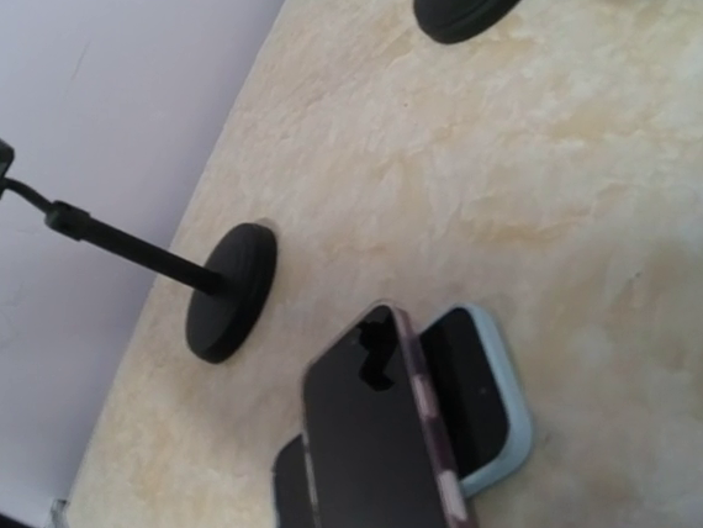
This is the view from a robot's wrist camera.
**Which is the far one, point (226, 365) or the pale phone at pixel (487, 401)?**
point (226, 365)

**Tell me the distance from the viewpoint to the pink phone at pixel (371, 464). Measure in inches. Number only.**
9.5

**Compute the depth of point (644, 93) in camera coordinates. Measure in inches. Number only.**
9.3

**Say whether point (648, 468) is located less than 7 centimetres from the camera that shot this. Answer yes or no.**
No

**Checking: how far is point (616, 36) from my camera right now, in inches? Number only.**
10.3

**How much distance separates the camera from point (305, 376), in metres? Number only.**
0.305

